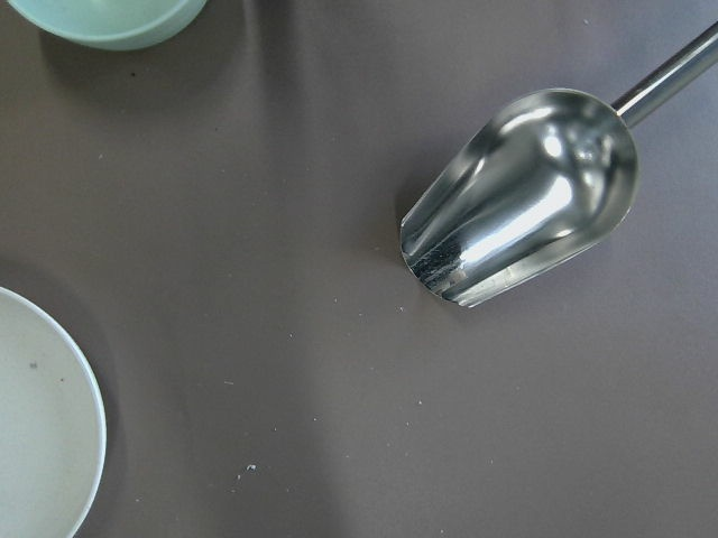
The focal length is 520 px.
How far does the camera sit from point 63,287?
1.123 feet

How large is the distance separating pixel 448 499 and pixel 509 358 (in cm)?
10.2

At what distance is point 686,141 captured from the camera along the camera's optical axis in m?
0.341

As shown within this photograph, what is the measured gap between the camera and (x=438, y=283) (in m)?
0.334

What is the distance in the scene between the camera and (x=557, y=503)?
1.119ft

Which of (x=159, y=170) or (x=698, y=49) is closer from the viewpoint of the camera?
(x=698, y=49)

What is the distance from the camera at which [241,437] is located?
34.2 cm

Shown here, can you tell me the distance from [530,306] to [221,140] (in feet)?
0.757

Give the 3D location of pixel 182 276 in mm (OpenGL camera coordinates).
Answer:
(-117, -6, -342)

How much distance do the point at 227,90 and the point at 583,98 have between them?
0.221 metres

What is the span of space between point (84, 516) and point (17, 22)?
32.5 cm

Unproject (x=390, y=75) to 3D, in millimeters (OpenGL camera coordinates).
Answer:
(20, 126, -341)

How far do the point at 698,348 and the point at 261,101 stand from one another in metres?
0.331

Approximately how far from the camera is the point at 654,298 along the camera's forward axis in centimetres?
34.1

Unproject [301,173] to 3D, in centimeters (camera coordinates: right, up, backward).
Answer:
(-3.9, 6.2, -34.2)

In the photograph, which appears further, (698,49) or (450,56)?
(450,56)

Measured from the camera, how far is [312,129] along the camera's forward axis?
342 millimetres

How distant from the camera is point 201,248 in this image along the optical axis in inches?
13.47

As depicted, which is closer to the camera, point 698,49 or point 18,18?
point 698,49

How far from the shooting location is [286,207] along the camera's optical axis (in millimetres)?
342

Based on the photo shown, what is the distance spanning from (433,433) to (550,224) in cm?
15.3
